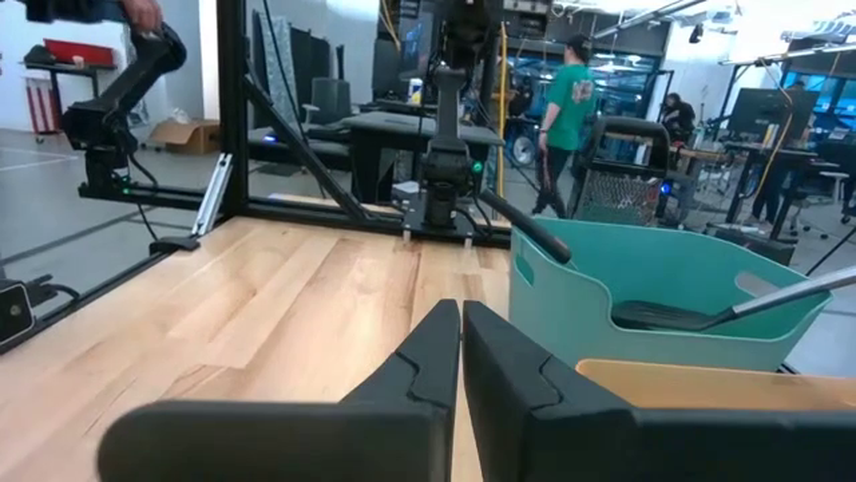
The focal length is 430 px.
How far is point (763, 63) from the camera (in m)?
4.687
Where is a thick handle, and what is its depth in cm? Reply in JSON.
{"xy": [839, 279], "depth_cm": 37.6}
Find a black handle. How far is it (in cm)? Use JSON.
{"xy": [503, 208], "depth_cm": 47.3}
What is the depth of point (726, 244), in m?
0.503
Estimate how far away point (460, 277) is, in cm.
62.7
